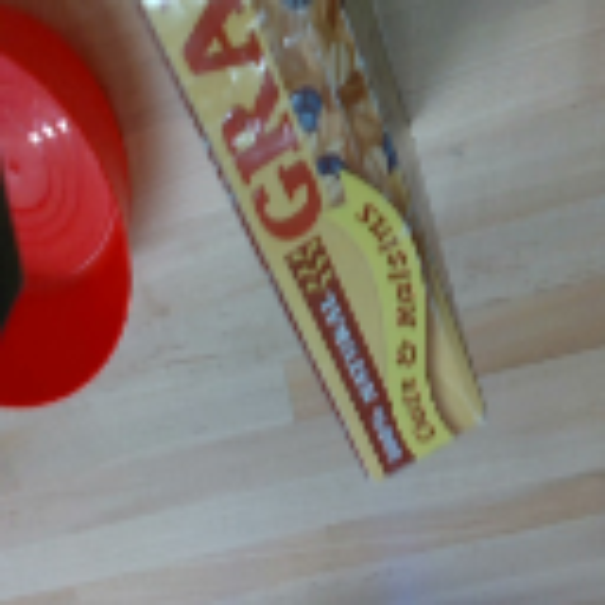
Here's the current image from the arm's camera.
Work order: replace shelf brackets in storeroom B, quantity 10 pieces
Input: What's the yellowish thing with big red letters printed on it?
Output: A granola box
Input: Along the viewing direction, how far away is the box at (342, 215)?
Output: 5.1 inches
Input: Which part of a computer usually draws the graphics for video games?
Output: The graphics card (GPU)
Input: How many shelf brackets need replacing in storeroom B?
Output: 10 pieces
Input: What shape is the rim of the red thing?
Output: Round
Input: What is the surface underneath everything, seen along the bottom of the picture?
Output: A wooden surface
